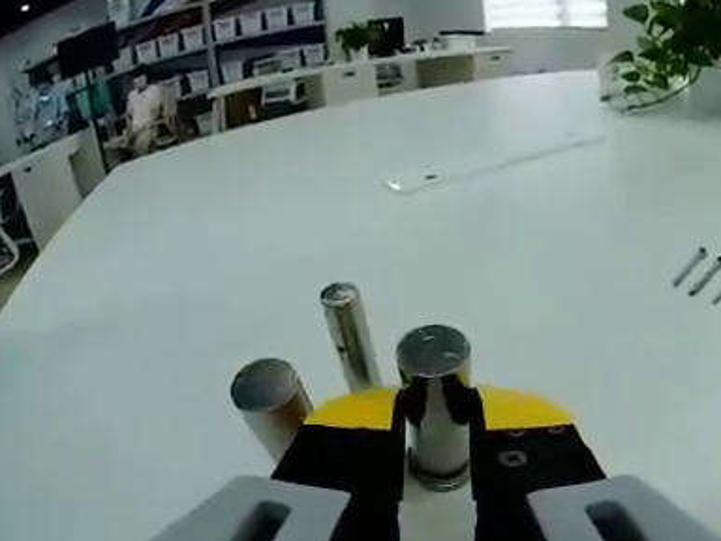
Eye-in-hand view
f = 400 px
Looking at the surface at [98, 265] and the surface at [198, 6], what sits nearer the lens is the surface at [98, 265].
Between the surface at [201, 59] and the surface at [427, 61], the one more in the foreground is the surface at [427, 61].
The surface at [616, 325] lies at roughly 0.6 feet from the camera.
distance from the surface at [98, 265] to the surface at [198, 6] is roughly 16.6 feet
